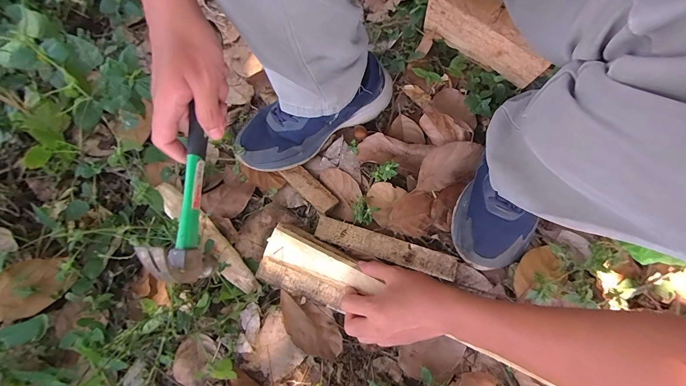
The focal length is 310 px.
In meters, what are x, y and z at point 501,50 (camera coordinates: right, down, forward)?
(0.247, -0.223, 0.478)

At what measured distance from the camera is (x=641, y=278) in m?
0.436

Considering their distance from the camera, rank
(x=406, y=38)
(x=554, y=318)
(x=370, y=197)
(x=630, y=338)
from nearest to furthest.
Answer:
(x=630, y=338)
(x=554, y=318)
(x=370, y=197)
(x=406, y=38)

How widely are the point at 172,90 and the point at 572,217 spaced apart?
1.112 feet

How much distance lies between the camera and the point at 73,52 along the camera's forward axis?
485mm

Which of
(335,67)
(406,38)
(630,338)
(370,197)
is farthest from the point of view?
(406,38)

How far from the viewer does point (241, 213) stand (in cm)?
48.9

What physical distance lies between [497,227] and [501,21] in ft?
0.967

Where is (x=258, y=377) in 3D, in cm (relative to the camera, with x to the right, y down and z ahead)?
(-11.8, 25.9, 43.0)

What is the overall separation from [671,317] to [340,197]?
15.21 inches

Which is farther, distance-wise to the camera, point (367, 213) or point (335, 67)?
point (367, 213)

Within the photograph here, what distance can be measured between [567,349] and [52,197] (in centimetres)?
69.0

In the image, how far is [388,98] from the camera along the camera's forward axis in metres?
0.548

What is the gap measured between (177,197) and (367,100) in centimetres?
33.3

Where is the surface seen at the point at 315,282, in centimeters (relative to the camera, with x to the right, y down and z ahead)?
(-4.0, 13.0, 44.5)

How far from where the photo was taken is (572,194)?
243 millimetres

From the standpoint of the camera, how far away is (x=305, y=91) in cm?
42.1

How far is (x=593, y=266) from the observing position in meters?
0.395

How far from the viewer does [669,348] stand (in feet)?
0.585

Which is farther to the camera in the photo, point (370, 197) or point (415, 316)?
point (370, 197)

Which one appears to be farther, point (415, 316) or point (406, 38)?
point (406, 38)

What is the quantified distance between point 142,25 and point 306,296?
2.129ft

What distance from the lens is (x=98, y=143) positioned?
1.792ft
